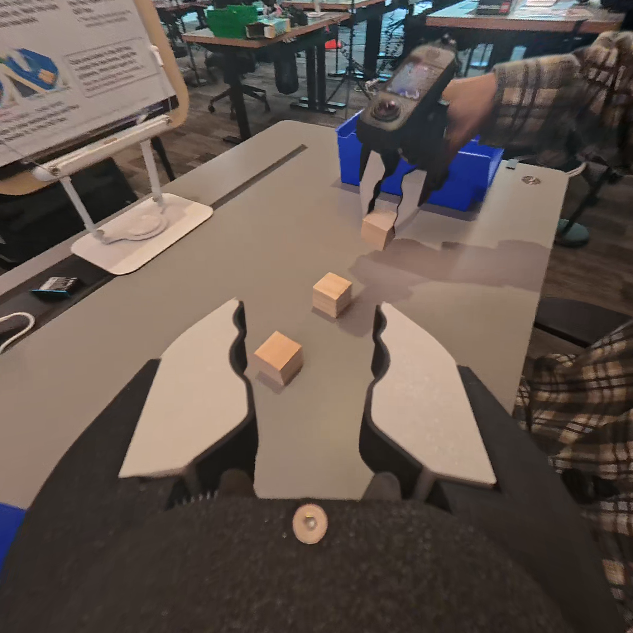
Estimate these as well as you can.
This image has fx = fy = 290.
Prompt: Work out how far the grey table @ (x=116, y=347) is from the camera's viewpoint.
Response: 0.381 metres

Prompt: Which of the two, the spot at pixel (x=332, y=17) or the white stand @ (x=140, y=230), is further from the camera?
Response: the spot at pixel (x=332, y=17)

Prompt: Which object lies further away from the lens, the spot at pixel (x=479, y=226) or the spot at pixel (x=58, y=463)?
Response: the spot at pixel (x=479, y=226)

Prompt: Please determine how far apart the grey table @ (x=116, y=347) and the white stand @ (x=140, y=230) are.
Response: 0.256 metres

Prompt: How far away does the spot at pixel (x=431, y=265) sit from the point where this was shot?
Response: 0.462 metres

